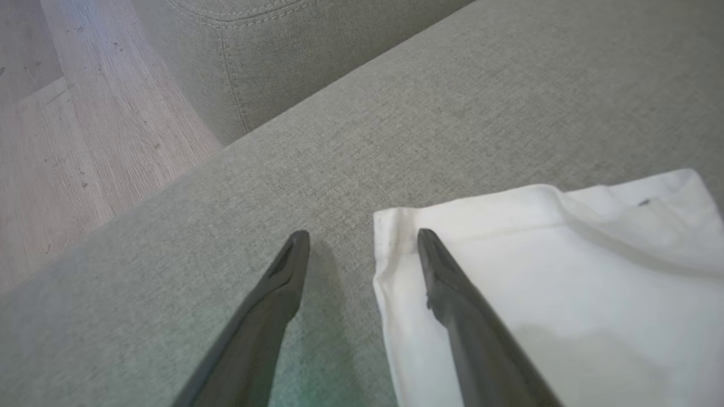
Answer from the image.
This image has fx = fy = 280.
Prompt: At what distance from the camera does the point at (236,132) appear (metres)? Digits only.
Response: 0.269

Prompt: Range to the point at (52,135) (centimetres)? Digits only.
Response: 55.9

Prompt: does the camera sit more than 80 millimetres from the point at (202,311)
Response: Yes.

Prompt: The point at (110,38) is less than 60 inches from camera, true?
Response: Yes.

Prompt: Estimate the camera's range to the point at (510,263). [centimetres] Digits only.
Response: 9.9

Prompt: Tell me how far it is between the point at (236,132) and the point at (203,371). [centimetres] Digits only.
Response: 25.9

